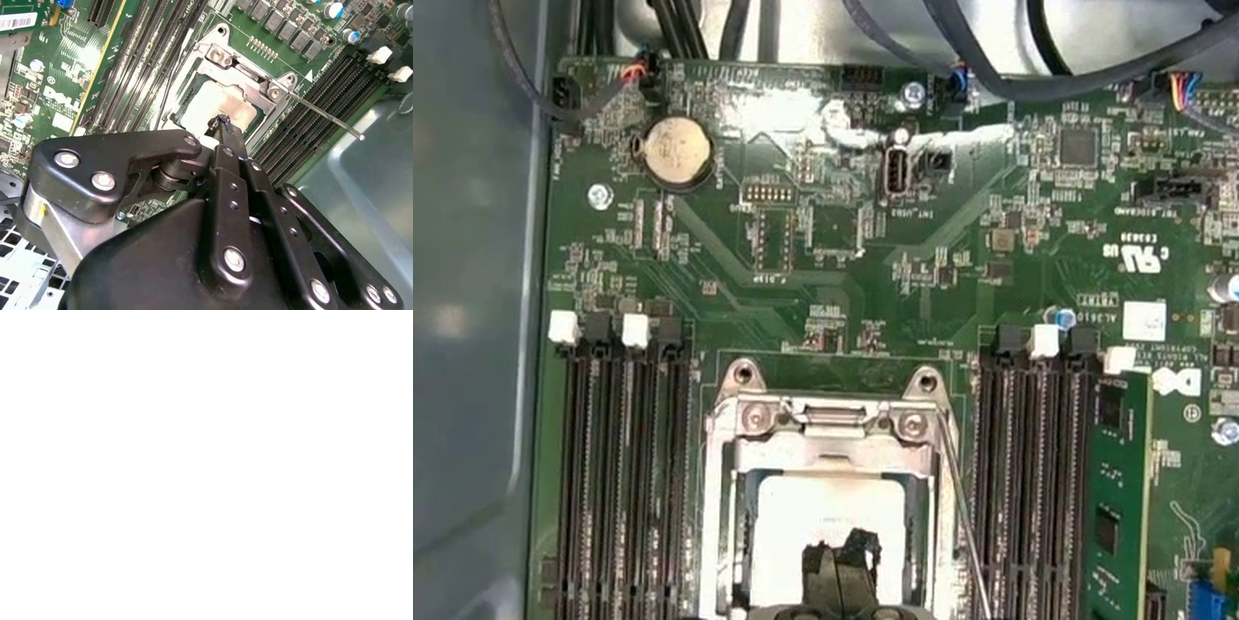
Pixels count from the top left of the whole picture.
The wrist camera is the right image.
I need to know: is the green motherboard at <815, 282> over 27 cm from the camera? No.
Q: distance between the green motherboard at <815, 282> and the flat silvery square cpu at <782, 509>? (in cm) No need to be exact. Around 7 cm.
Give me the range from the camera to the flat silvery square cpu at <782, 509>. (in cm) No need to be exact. Around 19 cm.
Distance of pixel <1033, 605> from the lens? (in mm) Around 196 mm.
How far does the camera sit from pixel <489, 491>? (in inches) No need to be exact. Around 7 in.
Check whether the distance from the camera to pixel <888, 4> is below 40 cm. Yes.
